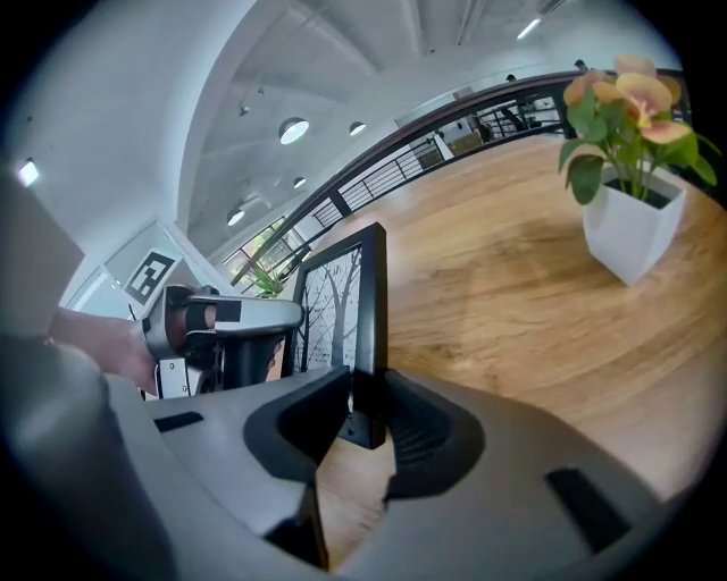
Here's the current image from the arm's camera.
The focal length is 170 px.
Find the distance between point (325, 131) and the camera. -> approx. 380 cm
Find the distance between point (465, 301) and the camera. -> approx. 14 cm
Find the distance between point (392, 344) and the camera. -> approx. 15 cm
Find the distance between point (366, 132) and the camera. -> approx. 411 cm
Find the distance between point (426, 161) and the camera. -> approx. 447 cm
